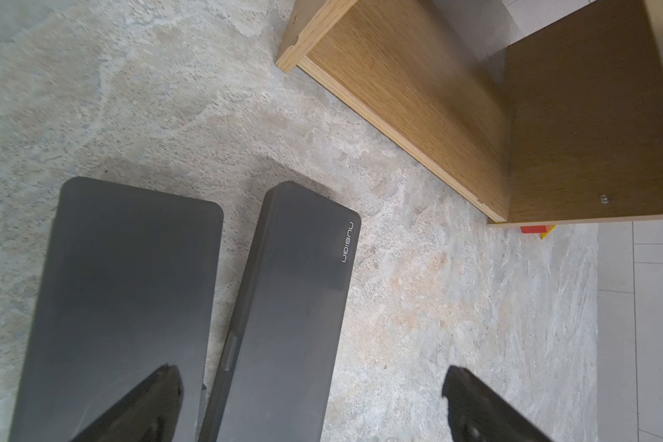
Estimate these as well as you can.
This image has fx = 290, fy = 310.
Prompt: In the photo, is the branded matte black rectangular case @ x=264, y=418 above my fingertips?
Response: No.

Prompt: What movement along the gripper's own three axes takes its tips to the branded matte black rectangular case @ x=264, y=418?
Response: 0.028 m left; 0.081 m down; 0.033 m forward.

